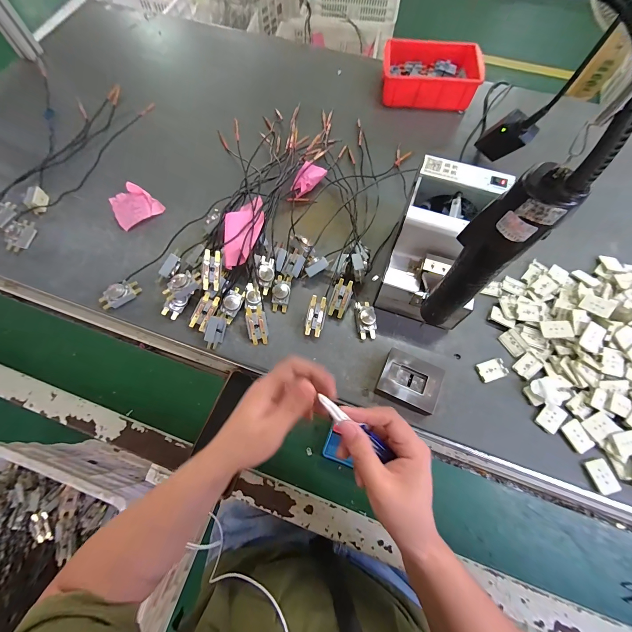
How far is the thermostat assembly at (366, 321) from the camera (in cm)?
46.9
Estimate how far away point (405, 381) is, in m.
0.418
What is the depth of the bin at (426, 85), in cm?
66.2
